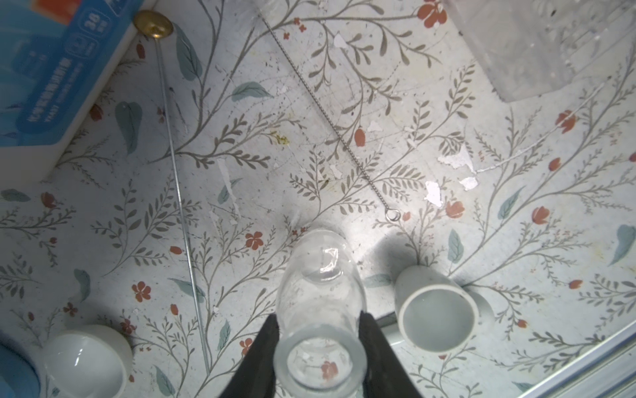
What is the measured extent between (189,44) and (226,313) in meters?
0.183

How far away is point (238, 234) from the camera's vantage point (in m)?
0.167

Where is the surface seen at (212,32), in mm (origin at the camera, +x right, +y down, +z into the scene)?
(-67, -98, 141)

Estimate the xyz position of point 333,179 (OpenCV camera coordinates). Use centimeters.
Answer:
(1.0, -1.3, 15.5)

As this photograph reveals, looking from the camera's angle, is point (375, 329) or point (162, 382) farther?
point (162, 382)

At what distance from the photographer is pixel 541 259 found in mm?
158

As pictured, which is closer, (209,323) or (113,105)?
(113,105)

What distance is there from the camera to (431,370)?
0.593ft

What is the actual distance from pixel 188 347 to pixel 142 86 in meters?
0.192

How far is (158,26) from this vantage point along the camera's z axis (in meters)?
0.135

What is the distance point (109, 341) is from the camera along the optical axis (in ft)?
0.551

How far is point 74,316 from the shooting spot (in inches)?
7.46

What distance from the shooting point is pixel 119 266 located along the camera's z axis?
0.582 feet

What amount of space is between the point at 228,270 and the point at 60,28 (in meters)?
0.153

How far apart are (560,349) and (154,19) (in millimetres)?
352

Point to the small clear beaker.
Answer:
(319, 358)

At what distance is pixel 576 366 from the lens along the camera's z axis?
0.569 ft
